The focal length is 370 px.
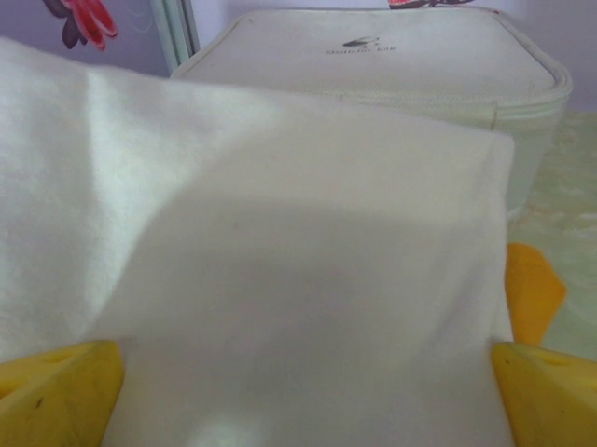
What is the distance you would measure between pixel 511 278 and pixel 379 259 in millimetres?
59

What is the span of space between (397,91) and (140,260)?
165 millimetres

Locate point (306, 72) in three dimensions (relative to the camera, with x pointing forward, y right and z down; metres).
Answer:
(0.239, 0.005, -0.099)

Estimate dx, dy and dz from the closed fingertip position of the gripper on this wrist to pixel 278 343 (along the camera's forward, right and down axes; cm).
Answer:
(0.3, -0.6, 0.3)

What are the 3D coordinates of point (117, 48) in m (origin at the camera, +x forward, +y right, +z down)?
(0.370, -0.185, -0.178)

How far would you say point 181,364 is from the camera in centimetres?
9.6

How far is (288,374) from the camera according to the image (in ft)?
0.307

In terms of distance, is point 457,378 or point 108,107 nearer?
point 457,378

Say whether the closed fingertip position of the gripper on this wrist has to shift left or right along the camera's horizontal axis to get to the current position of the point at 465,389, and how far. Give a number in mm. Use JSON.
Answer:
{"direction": "right", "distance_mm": 40}

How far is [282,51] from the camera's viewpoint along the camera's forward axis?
0.277 m

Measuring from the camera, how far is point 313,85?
0.219 meters

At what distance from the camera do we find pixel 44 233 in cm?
11.4

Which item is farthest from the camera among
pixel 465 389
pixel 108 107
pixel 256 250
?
pixel 108 107

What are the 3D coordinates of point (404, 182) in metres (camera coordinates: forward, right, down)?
(0.129, 0.037, -0.015)

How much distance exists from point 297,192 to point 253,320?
0.155 ft

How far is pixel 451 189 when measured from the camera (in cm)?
12.7

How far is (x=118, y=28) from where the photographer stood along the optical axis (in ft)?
1.215

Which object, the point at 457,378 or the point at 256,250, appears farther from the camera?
the point at 256,250

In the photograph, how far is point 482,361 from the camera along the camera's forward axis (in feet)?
0.303

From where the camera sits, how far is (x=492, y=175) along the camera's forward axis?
129mm

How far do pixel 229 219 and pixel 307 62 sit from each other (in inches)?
6.82

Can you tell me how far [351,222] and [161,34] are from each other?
1.389ft

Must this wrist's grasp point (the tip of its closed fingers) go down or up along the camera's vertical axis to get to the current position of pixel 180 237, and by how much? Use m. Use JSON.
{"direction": "up", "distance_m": 0.025}

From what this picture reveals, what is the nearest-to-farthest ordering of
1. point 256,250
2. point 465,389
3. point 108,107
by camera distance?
1. point 465,389
2. point 256,250
3. point 108,107

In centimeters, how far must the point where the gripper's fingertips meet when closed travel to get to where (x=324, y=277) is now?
2.2

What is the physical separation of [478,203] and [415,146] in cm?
3.1

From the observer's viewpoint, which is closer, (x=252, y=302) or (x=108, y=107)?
(x=252, y=302)
